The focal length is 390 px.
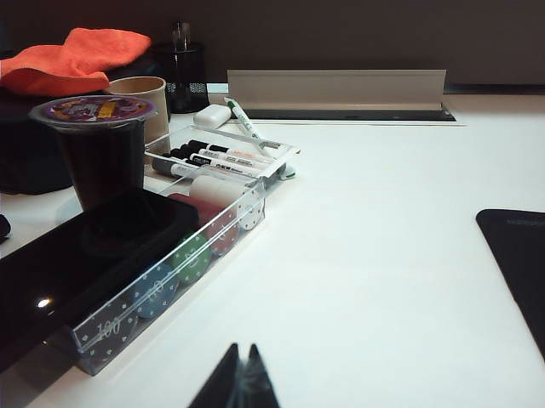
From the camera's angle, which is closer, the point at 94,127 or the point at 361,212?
the point at 94,127

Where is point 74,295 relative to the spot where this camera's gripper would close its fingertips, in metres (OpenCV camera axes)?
(-0.105, 0.013, 0.122)

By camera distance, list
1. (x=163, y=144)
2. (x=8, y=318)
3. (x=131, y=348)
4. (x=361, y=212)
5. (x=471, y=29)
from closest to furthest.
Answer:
(x=8, y=318) < (x=131, y=348) < (x=361, y=212) < (x=163, y=144) < (x=471, y=29)

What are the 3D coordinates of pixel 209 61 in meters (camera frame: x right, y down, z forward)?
(-0.123, -0.254, 0.685)

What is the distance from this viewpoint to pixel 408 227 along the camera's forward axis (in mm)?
359

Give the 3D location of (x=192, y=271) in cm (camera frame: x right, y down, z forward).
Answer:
(-6.6, 5.0, 29.2)

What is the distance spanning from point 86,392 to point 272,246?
0.170 m

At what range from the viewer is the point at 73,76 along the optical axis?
0.456m

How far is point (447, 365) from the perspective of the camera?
0.238 m

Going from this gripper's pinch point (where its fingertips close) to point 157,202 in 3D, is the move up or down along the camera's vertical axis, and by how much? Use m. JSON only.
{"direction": "up", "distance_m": 0.040}

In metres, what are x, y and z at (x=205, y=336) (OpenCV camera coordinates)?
(-0.049, 0.087, 0.257)

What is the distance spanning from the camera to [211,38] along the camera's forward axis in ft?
2.177

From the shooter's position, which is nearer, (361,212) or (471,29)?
(361,212)

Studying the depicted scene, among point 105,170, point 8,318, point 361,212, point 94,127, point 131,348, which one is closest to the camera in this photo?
point 8,318

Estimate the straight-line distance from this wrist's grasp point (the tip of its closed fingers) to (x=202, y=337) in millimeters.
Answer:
174

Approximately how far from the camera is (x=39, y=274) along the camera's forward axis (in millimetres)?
231

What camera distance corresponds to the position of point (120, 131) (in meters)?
0.297

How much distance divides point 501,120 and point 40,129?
0.601 meters

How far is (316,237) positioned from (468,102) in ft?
1.490

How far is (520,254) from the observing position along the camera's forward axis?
12.58 inches

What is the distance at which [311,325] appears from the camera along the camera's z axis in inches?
10.43

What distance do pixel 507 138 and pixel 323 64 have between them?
31.7cm

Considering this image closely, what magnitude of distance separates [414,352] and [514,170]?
0.997ft

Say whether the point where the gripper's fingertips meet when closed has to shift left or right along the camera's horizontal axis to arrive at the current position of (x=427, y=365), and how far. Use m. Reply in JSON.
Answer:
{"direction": "right", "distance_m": 0.100}

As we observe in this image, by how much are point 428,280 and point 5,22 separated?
0.805 m

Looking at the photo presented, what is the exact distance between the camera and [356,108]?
64.1 cm

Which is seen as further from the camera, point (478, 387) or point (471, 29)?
point (471, 29)
